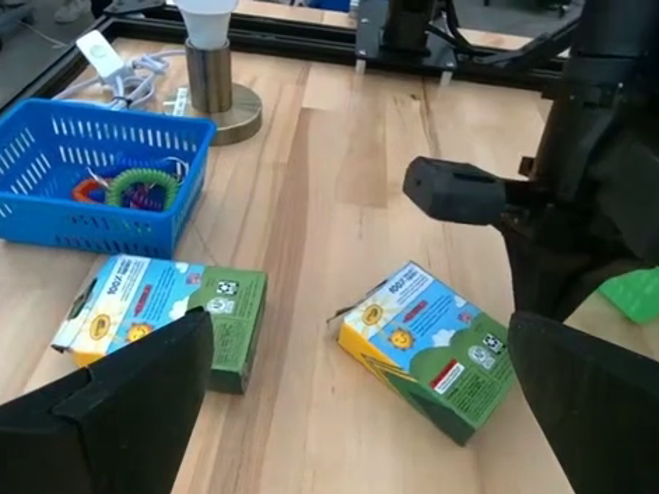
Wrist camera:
### How much lateral travel brings the tool tip in line with the green coil in millimetres?
135 millimeters to the left

### Does the blue bin at (17,170) sit on the left-hand side of the gripper in this picture? (yes/no)
yes

### What is the depth gap between the gripper fingertips and the blue bin at (17,170), along the approach direction only in millimetres?
242 millimeters

### Measure how far the blue bin at (17,170) sits above or below the gripper's centerline in the wrist view. I need it in millimetres.
1 millimeter up

### how far up or down should you move the gripper, in its own frame, to line up on the green coil in millimetres?
2 millimeters up

### What's the remaining forward stroke to the green coil in millimetres?
211 millimeters

